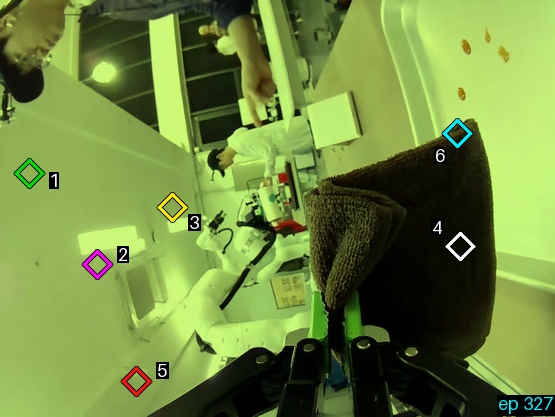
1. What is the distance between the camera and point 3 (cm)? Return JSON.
{"estimate_cm": 452.6}
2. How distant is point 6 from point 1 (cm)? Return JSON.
{"estimate_cm": 226.9}
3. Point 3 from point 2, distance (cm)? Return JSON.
{"estimate_cm": 229.0}
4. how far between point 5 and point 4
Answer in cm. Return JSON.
{"estimate_cm": 292.7}
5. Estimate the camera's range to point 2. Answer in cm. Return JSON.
{"estimate_cm": 230.1}
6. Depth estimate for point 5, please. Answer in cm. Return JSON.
{"estimate_cm": 234.2}
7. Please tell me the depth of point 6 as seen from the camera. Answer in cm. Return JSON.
{"estimate_cm": 11.7}
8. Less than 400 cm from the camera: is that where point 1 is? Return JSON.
{"estimate": true}
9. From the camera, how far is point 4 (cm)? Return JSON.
{"estimate_cm": 12.5}
